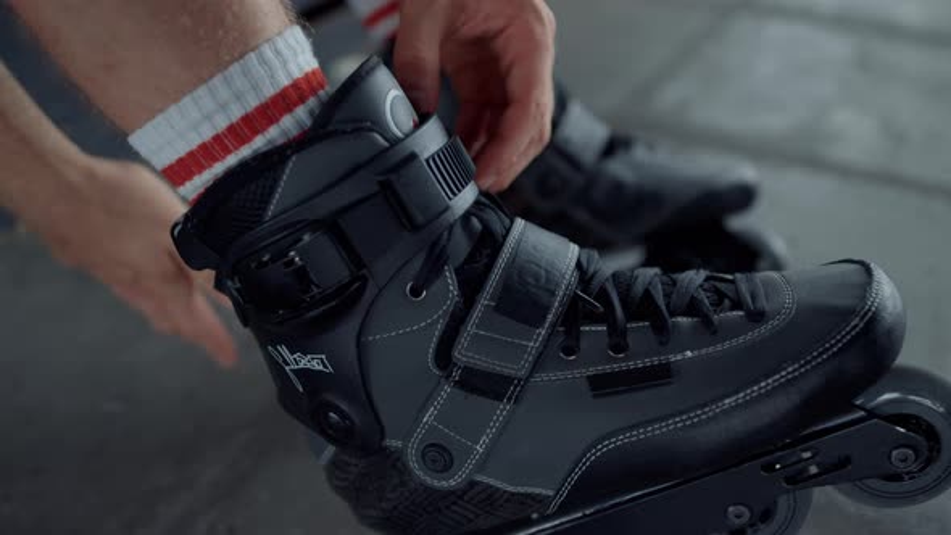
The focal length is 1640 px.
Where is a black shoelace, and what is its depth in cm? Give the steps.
Location: (635, 297)
Edges: (413, 281), (764, 310)
Apparent size = √((764 − 413)² + (310 − 281)²) = 352 px
Real size ≈ 15.5 cm
Distance = focal length × real size ÷ apparent size = 1640 × 15.5 ÷ 352 = 72.2 cm
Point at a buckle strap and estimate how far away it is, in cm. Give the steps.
Location: (494, 355)
Edges: (429, 484), (555, 236)
Apparent size = √((555 − 429)² + (484 − 236)²) = 278 px
Real size ≈ 12.0 cm
Distance = focal length × real size ÷ apparent size = 1640 × 12.0 ÷ 278 = 70.8 cm
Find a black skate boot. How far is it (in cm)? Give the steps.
Location: (622, 184)
Edges: (523, 174), (755, 197)
Apparent size = √((755 − 523)² + (197 − 174)²) = 233 px
Real size ≈ 13.8 cm
Distance = focal length × real size ÷ apparent size = 1640 × 13.8 ÷ 233 = 97.1 cm
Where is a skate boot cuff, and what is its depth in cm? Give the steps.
Location: (331, 211)
Edges: (192, 266), (460, 144)
Apparent size = √((460 − 192)² + (266 − 144)²) = 294 px
Real size ≈ 12.3 cm
Distance = focal length × real size ÷ apparent size = 1640 × 12.3 ÷ 294 = 68.6 cm
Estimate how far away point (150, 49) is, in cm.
67.7
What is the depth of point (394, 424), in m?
0.720
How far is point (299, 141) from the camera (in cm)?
67.5
